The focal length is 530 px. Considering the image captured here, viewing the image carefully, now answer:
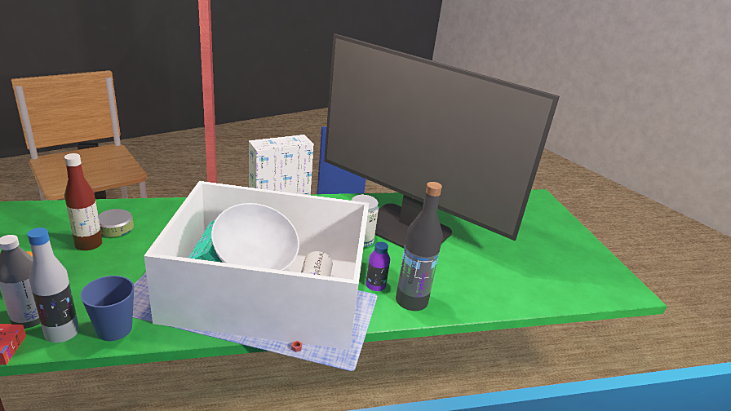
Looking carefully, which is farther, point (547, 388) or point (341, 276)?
point (341, 276)

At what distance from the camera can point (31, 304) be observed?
1012 millimetres

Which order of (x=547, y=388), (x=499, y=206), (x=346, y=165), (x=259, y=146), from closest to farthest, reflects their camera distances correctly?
1. (x=547, y=388)
2. (x=499, y=206)
3. (x=259, y=146)
4. (x=346, y=165)

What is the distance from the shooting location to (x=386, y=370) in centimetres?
226.6

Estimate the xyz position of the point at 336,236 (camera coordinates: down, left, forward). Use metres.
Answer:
(0.074, 0.070, 1.283)

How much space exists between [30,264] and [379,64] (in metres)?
0.870

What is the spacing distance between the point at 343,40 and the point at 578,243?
0.861 metres

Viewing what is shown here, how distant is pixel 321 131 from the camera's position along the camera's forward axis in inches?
116.08

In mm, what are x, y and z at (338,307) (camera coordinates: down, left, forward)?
(195, 51, 1015)

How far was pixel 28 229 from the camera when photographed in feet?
4.255

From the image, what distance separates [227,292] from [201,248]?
0.174 m

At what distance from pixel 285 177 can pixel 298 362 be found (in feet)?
3.635

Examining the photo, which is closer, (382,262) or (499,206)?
(382,262)

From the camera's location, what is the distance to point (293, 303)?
3.341 feet

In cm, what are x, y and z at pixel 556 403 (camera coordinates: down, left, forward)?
(28.2, -27.1, 75.8)

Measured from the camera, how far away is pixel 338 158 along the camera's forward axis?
59.80 inches

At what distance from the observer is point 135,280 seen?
1181mm

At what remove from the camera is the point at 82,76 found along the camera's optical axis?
8.318ft

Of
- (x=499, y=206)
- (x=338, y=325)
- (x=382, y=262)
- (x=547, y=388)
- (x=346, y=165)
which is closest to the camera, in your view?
(x=547, y=388)

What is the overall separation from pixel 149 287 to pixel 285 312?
10.46 inches

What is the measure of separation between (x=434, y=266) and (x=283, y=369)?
1298 millimetres

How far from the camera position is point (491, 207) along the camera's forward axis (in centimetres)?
129.5
